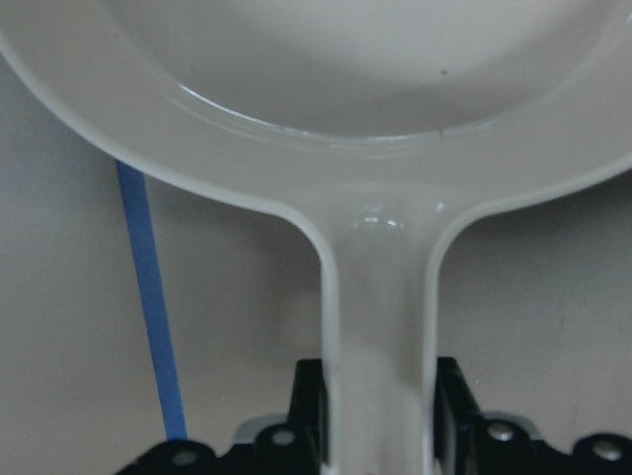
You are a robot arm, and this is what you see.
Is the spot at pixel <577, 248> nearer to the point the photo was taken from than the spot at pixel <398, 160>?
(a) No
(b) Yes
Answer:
(a)
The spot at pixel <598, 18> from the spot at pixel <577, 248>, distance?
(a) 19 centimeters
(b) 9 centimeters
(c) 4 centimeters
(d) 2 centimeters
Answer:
(b)
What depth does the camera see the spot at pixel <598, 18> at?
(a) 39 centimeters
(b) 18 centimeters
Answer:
(b)
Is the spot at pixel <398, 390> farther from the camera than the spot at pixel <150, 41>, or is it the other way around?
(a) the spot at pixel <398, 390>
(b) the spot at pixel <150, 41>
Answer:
(b)
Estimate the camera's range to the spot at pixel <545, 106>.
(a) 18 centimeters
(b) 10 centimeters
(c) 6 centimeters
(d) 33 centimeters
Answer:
(a)
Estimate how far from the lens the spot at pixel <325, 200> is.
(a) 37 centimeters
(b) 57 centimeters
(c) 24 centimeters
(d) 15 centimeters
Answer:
(d)
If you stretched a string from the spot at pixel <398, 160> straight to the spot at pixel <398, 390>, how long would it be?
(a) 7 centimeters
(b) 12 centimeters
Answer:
(a)
